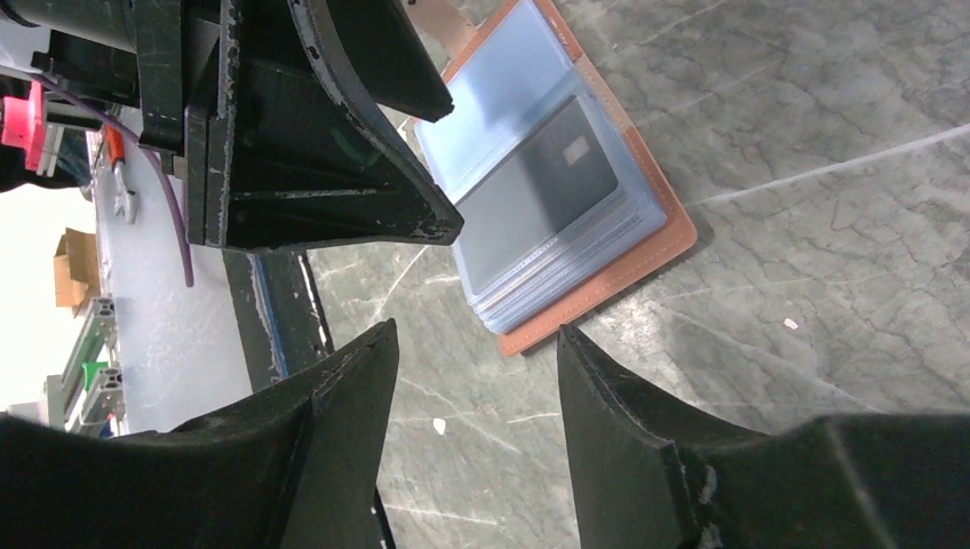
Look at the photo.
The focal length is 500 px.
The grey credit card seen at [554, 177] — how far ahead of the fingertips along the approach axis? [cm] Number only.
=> 8
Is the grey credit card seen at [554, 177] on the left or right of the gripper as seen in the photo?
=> right
